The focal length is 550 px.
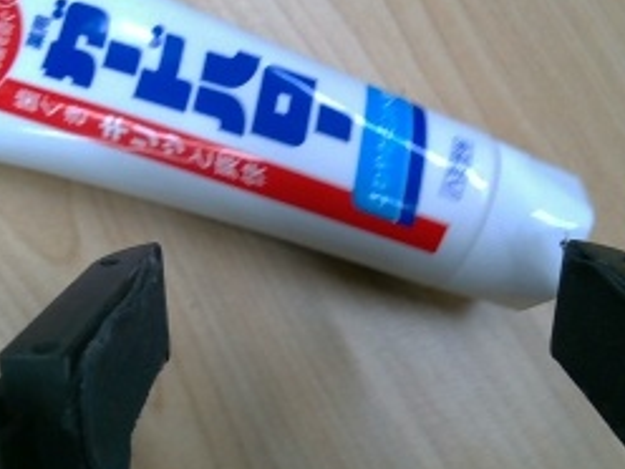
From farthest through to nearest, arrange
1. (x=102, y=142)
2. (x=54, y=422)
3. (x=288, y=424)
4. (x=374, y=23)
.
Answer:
(x=374, y=23), (x=288, y=424), (x=102, y=142), (x=54, y=422)

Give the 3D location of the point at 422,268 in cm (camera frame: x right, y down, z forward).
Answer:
(2.5, 0.8, 12.3)

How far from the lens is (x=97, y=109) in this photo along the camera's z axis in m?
0.112

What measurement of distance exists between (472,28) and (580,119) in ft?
0.155

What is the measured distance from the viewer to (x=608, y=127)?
7.26 inches

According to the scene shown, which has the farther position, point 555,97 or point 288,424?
point 555,97

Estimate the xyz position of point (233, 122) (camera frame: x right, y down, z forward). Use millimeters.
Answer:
(-16, -23, 114)

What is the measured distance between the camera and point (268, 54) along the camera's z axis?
0.392ft

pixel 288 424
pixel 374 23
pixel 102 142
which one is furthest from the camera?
pixel 374 23

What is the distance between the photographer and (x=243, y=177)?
114 millimetres

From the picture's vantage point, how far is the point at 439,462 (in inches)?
5.63

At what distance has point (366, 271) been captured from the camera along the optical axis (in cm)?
14.9

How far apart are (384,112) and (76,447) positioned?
0.087 meters

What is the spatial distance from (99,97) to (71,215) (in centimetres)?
3.3

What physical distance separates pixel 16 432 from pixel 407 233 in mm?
81

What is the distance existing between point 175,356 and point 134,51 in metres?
0.070

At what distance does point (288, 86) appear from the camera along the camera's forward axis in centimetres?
11.6

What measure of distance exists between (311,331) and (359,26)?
9.3 centimetres

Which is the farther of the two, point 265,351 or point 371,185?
point 265,351

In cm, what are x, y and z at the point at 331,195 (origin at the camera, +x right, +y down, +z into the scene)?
(0.4, -0.8, 11.4)

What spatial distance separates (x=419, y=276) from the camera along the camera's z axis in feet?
0.412

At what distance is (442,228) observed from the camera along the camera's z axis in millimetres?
116
